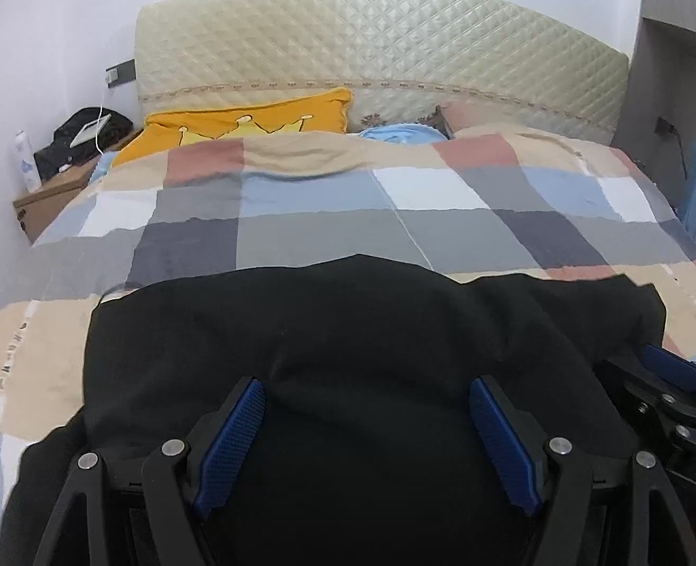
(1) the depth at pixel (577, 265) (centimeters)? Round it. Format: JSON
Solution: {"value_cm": 44}
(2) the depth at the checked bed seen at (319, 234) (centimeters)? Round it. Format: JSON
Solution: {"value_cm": 47}
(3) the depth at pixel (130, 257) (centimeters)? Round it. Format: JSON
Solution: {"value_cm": 43}
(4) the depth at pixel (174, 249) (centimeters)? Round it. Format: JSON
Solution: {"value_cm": 44}
